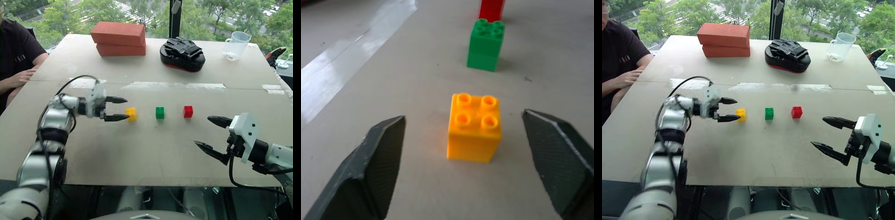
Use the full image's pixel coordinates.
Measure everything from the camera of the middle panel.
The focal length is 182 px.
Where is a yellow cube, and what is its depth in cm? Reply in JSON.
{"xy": [474, 127], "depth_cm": 10.7}
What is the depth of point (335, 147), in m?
0.135
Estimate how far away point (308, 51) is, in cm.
22.2
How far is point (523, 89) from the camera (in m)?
0.173
